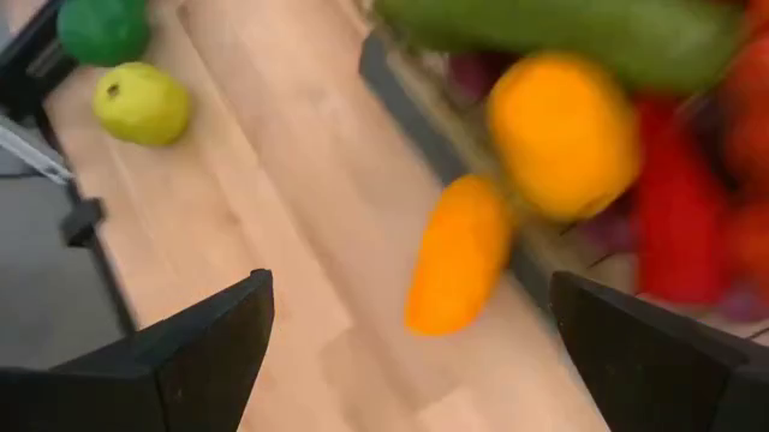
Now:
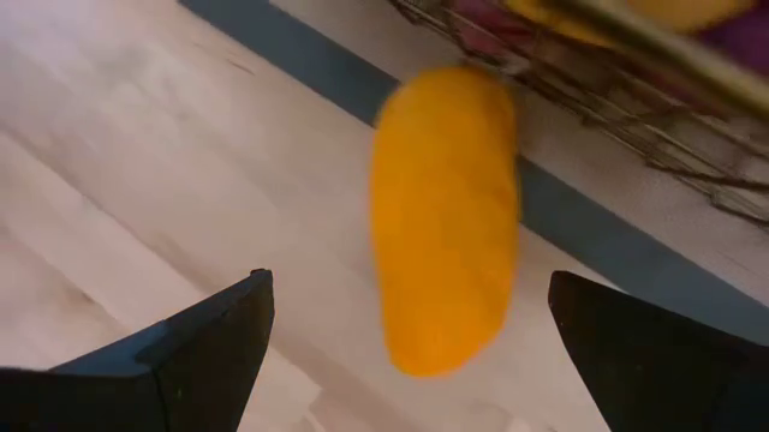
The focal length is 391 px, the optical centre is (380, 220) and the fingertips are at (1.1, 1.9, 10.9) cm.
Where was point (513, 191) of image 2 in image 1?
[498, 258]
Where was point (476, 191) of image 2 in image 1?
[477, 249]
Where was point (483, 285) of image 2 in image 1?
[466, 295]
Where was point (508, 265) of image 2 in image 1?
[482, 292]
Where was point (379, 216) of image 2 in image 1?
[427, 239]
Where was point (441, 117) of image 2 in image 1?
[474, 204]
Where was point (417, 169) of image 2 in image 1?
[453, 225]
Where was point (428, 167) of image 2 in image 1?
[458, 226]
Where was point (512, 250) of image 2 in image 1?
[486, 285]
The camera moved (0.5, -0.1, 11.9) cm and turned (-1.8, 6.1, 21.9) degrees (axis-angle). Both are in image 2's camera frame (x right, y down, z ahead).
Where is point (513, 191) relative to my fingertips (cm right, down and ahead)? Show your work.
In image 1: (498, 258)
Lens distortion: small
Corrected for the turn = (498, 258) rotated by (1.8, -6.1, -21.9) degrees = (458, 207)
Disparity in x = 458 - 513 = -55 px
Pixels from centre = 458 - 380 = 78 px
Depth = (focal length · move right - pixels from centre · move ahead) / disparity = (391 · 0.5 - 78 · 11.9) / (-55) = (195.5 - 928.2) / (-55) = -732.7 / (-55) = 13.3 cm
Right of the camera = (x - centre x) · depth / focal length = (513 - 380) · 13.3 / 391 = 4.5 cm
Down from the camera = (y - centre y) · depth / focal length = (191 - 220) · 13.3 / 391 = -1.0 cm
Offset = (right, down, depth) - fingertips = (4.5, -1.0, 13.3) - (1.1, 1.9, 10.9) = (3.4, -2.9, 2.4) cm
Between the fingers? no
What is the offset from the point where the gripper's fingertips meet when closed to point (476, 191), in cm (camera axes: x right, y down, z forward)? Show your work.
In image 1: (477, 249)
Lens distortion: small
Corrected for the turn = (477, 249) rotated by (1.8, -6.1, -21.9) degrees = (436, 207)
Disparity in x = 436 - 476 = -40 px
Pixels from centre = 436 - 380 = 56 px
Depth = (focal length · move right - pixels from centre · move ahead) / disparity = (391 · 0.5 - 56 · 11.9) / (-40) = (195.5 - 666.4) / (-40) = -470.9 / (-40) = 11.8 cm
Right of the camera = (x - centre x) · depth / focal length = (476 - 380) · 11.8 / 391 = 2.9 cm
Down from the camera = (y - centre y) · depth / focal length = (191 - 220) · 11.8 / 391 = -0.9 cm
Offset = (right, down, depth) - fingertips = (2.9, -0.9, 11.8) - (1.1, 1.9, 10.9) = (1.8, -2.8, 0.9) cm
Between the fingers? no
